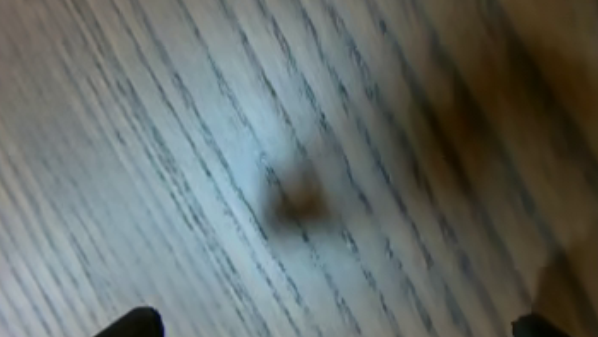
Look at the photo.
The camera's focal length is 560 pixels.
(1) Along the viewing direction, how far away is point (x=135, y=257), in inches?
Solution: approximately 5.1 inches
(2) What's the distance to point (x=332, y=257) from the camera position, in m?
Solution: approximately 0.111 meters
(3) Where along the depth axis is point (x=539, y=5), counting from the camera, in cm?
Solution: approximately 8.0 centimeters
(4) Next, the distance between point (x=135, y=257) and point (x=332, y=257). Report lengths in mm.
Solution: approximately 48 millimeters
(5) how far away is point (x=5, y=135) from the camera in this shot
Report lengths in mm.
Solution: approximately 132 millimeters
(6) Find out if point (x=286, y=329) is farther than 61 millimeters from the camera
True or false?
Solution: true
